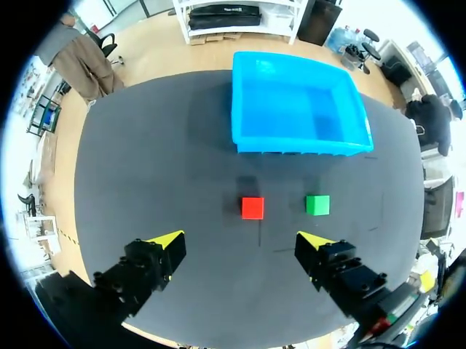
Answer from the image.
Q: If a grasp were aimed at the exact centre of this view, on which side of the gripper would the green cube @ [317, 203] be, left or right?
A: Right
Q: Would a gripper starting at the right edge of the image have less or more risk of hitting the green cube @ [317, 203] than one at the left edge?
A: More
